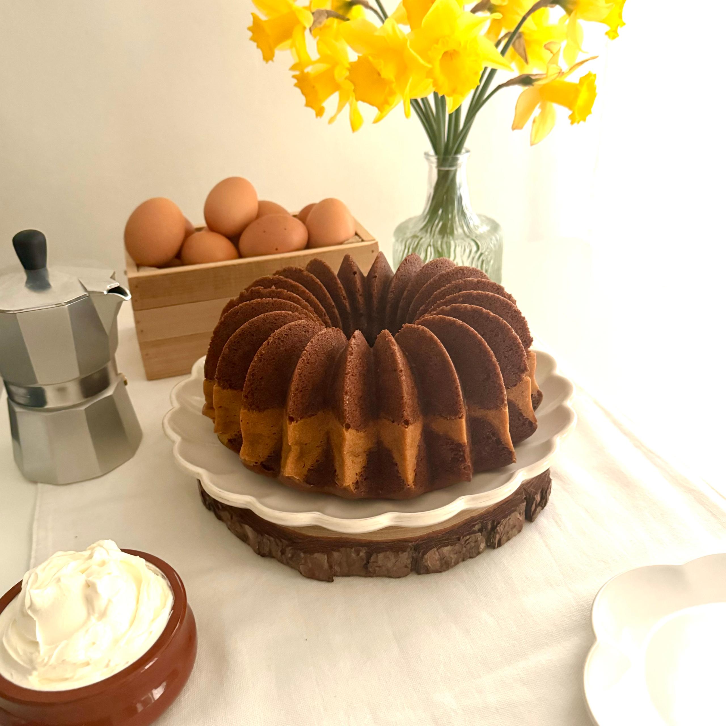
the white plate @ (358,511) depth from viewpoint (cm) ... 68.7
breadth of the brown egg @ (154,232) (cm) ... 4.9
the brown egg @ (154,232) distance from viewpoint (cm) ... 89.2
the bundt cake @ (372,378) camera depth (cm) ... 69.4
the bundt cake @ (372,378) width, estimated (cm) ... 21.7
the wooden egg crate depth from viewpoint (cm) ... 90.5
the glass vase width estimate (cm) ... 8.3
